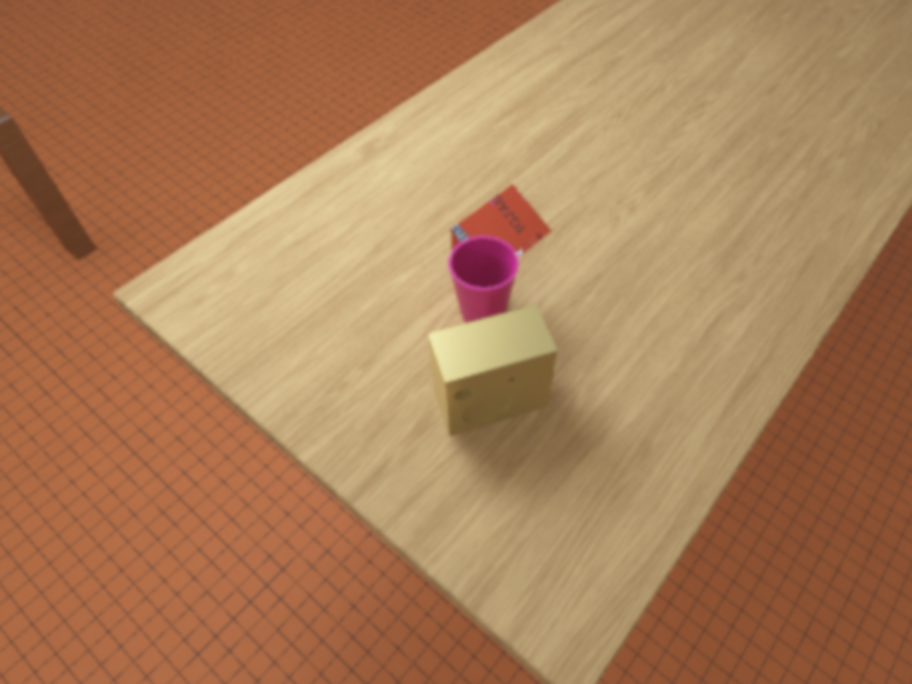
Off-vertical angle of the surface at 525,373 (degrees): 0
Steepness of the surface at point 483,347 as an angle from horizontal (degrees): 0
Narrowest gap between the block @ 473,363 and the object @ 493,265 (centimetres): 5
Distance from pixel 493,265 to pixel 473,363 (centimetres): 18
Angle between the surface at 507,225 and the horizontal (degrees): 28
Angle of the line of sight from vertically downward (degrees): 34
